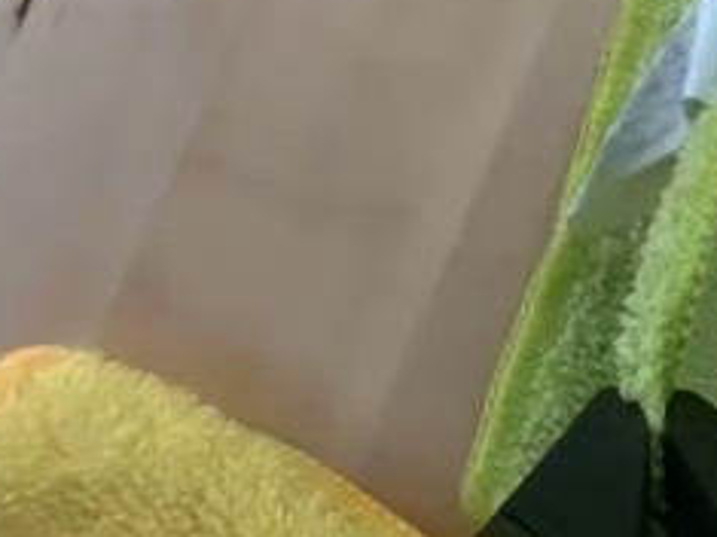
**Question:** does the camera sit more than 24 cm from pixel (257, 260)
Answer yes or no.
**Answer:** No

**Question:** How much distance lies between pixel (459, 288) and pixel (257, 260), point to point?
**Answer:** 3.1 cm

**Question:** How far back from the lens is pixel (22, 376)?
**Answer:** 14.3 cm

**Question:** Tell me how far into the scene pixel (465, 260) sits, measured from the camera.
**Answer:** 15.0 cm

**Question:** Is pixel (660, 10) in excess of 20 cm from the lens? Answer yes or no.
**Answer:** No

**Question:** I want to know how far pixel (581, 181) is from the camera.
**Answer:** 13.8 cm

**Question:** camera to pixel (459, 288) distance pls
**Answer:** 15.0 cm

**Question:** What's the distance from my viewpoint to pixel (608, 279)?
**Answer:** 13.4 cm

